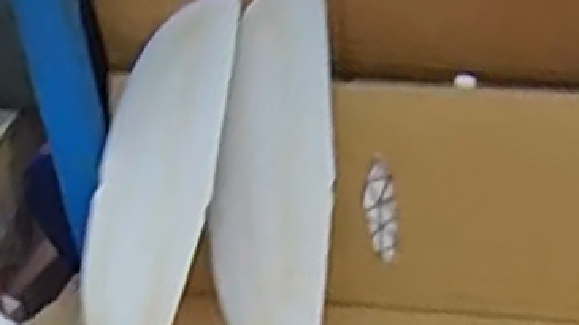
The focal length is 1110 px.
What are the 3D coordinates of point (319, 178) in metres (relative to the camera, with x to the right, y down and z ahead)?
(0.016, 0.008, 0.579)

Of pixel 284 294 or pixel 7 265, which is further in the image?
pixel 7 265

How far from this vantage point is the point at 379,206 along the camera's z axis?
0.609 m

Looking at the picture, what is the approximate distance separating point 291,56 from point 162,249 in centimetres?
12.3

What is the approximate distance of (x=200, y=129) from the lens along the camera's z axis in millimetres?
593

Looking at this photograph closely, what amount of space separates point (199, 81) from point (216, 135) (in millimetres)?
31

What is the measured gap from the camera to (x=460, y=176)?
61.1cm

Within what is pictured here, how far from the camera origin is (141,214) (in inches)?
23.74

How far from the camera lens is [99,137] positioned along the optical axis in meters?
0.631

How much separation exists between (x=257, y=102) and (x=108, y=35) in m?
0.091

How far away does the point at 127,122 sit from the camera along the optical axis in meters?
0.621

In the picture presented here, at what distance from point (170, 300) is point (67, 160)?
105 mm

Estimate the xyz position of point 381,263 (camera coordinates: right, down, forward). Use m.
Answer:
(0.052, 0.057, 0.621)

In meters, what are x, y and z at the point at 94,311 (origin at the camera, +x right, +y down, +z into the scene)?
(-0.108, 0.082, 0.608)

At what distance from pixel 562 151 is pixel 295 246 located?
155mm

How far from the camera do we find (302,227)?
23.06 inches

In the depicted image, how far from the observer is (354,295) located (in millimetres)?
623

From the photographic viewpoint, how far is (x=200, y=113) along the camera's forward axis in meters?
0.595

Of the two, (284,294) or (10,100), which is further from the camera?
(10,100)

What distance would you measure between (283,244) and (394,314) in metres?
0.083
